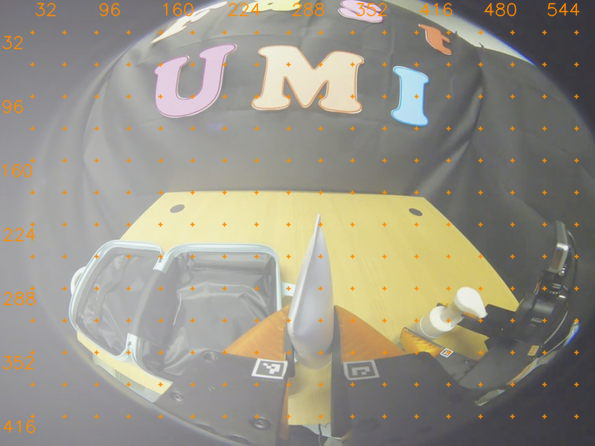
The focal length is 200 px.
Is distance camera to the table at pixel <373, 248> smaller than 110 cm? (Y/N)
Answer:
Y
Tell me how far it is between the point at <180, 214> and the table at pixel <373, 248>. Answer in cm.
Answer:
60.1 cm
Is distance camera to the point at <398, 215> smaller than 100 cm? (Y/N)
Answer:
Y
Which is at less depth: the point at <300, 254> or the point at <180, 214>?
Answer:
the point at <300, 254>
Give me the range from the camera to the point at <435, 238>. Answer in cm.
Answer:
49.8 cm
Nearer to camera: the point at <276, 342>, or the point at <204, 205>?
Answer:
the point at <276, 342>
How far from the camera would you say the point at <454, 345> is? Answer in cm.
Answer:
21.1 cm
